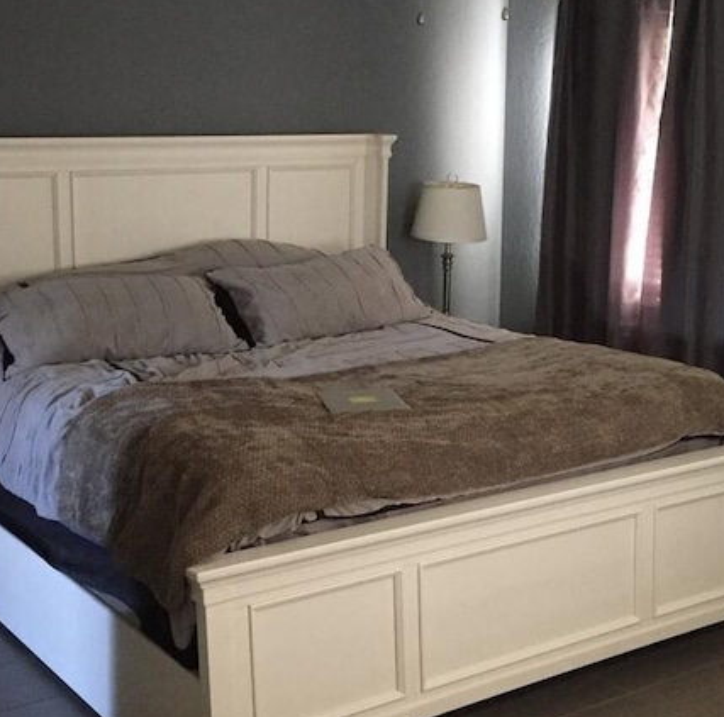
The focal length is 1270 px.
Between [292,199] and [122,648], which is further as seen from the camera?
[292,199]

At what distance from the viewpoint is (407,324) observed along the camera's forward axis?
4.34 meters

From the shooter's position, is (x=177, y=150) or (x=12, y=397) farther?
(x=177, y=150)

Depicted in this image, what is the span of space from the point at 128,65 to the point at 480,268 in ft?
5.76

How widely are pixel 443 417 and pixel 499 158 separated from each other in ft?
7.99

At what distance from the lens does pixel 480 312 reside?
5.37 m

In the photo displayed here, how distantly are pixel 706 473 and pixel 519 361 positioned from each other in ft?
2.09

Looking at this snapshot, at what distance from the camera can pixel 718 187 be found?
13.8ft

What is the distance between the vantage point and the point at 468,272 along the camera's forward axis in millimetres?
5286

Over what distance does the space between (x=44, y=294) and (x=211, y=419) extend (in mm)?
1071

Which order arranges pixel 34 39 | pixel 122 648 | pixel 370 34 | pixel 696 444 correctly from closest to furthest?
pixel 122 648, pixel 696 444, pixel 34 39, pixel 370 34

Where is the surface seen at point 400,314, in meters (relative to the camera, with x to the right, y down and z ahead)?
(0.13, -0.15, 4.35)

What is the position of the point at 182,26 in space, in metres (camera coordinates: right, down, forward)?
(-0.62, -1.15, 4.40)

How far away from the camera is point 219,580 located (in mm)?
2548

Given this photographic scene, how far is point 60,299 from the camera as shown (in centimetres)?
376

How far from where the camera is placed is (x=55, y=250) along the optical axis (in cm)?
419

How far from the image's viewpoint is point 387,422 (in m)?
3.02

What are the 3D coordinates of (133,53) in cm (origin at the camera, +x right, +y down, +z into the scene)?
(-78, -103, 431)

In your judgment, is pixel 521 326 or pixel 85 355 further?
pixel 521 326

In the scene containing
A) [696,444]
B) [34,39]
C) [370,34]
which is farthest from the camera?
[370,34]

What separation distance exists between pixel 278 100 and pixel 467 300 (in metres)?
1.21

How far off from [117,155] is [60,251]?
38cm

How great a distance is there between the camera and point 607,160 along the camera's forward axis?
4.66 meters
